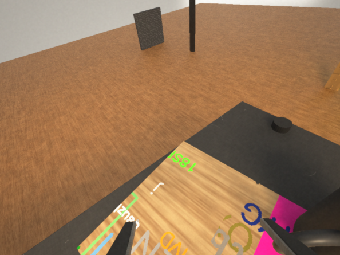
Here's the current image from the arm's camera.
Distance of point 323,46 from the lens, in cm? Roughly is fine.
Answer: About 201 cm from the camera.
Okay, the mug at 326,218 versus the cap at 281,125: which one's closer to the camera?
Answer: Pretty sure it's the mug.
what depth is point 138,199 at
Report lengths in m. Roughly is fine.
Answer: 0.22 m.
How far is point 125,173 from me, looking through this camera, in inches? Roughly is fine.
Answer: About 40 in from the camera.
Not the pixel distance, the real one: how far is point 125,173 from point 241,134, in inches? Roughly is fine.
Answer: Estimated: 35 in.
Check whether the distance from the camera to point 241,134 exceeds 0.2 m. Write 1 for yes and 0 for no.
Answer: 1
